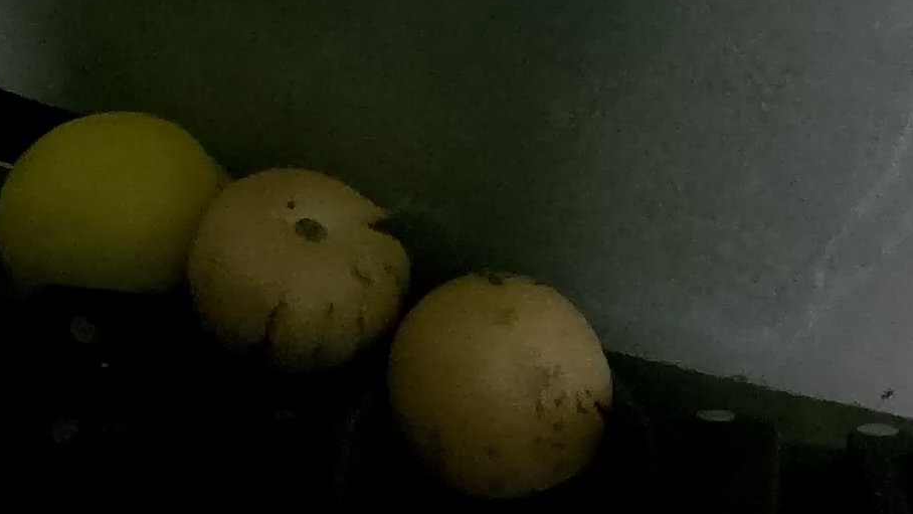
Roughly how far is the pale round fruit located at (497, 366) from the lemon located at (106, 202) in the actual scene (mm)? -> ~88 millimeters.
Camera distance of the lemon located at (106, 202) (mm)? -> ~142 millimeters.
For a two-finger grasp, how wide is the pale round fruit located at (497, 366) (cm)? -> ~3.8 centimeters.
